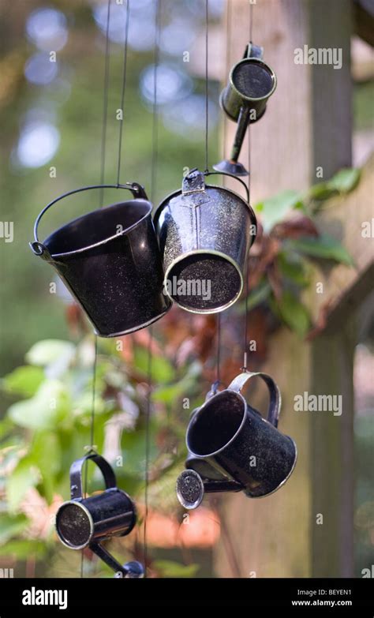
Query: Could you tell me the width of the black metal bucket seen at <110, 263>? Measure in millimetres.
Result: 52 mm
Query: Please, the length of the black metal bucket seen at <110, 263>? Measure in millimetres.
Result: 78 mm
